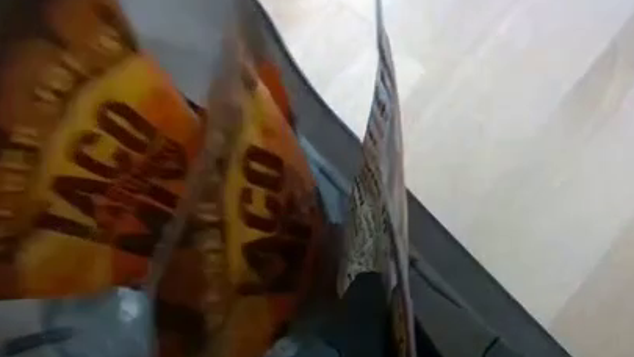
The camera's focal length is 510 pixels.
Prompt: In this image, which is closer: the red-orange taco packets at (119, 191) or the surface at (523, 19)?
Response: The red-orange taco packets at (119, 191)

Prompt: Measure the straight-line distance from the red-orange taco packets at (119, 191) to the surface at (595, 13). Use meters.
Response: Around 0.189 meters

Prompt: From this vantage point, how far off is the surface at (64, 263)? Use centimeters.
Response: Around 11.6 centimeters

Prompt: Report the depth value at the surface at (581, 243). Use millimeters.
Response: Around 191 millimeters

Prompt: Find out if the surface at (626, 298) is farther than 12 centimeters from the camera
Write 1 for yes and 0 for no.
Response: 1

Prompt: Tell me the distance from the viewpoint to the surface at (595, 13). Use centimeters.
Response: Around 20.1 centimeters

